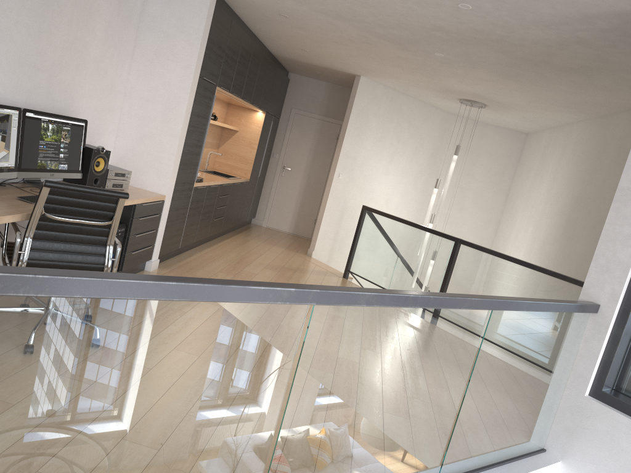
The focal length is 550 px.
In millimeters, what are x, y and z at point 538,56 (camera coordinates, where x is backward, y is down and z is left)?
(-4424, -1454, -1809)

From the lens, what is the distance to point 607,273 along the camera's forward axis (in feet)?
9.73

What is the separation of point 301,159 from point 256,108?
6.67 ft

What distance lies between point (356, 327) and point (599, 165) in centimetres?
501

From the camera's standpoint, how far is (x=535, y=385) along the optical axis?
9.23 feet

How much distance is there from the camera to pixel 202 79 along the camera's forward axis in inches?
206

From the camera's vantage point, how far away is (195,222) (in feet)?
20.6

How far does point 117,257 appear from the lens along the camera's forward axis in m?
3.34

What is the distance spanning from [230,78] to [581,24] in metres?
3.74

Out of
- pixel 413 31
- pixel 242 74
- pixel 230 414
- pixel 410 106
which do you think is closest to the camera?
pixel 230 414

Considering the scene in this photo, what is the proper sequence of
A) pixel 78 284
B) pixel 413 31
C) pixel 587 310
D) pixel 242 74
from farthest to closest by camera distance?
pixel 242 74
pixel 413 31
pixel 587 310
pixel 78 284

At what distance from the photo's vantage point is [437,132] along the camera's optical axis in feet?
29.6

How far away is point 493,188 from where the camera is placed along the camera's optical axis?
9.25m

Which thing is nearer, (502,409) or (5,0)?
(502,409)

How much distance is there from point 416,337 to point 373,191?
258 inches

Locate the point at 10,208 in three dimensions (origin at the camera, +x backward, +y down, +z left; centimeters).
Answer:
(-310, -16, 173)

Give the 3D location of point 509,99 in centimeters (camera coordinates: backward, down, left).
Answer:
(-654, -164, -232)

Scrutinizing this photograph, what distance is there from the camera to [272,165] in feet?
31.5

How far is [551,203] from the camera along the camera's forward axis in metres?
6.95

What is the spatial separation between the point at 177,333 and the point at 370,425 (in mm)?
953

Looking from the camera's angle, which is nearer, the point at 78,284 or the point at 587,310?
the point at 78,284

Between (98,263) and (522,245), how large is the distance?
20.0 ft

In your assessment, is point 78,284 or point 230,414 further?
point 230,414
